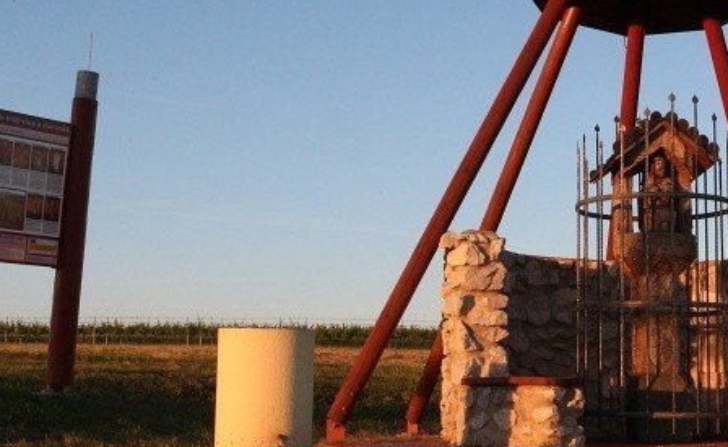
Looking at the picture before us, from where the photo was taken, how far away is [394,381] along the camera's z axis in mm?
19399

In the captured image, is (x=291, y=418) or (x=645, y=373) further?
(x=645, y=373)

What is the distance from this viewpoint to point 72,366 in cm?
1428

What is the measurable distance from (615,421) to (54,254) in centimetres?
691

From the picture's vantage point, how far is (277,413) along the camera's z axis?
30.5 feet

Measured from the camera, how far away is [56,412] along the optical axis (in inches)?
502

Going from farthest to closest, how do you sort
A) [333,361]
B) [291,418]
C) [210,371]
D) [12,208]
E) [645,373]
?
[333,361] > [210,371] > [12,208] > [645,373] > [291,418]

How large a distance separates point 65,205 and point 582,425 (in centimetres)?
699

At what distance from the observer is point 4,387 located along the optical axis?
45.2 feet

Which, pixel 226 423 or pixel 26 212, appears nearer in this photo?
pixel 226 423

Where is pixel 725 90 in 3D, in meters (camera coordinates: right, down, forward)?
(3.83, -1.41, 12.48)

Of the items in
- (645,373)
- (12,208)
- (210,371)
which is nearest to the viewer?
(645,373)

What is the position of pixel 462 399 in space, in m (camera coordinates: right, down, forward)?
(0.87, 1.53, 10.62)

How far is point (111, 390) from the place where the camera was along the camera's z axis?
49.7 feet

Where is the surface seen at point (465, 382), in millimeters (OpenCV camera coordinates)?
(888, 1380, 10547)

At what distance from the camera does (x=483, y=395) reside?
34.8ft

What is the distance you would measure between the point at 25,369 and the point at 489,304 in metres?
9.48

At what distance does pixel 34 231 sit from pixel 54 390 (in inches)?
74.6

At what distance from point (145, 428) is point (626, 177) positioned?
5586mm

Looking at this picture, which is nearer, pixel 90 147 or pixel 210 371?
pixel 90 147

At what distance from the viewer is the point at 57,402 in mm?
13317

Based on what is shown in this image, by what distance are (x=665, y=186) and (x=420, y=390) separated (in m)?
3.23

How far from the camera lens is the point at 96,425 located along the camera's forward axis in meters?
12.7
